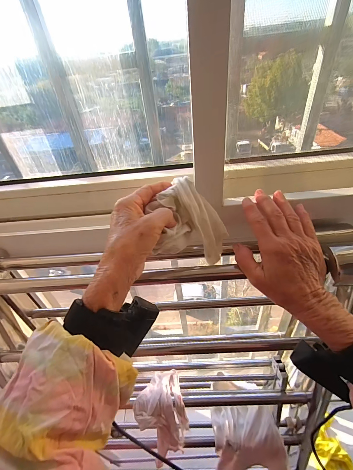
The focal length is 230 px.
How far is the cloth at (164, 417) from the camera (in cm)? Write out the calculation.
Endpoints: (156, 372), (175, 452)
True size ≈ 16.1 cm
Apparent size = √((175 − 156)² + (452 − 372)²) = 82 px
Distance = focal length × true size ÷ apparent size = 230 × 16.1 ÷ 82 = 45.2 cm
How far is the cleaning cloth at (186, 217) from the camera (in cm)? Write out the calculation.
Endpoints: (178, 177), (178, 253)
True size ≈ 9.8 cm
Apparent size = 253 − 177 = 76 px
Distance = focal length × true size ÷ apparent size = 230 × 9.8 ÷ 76 = 29.7 cm
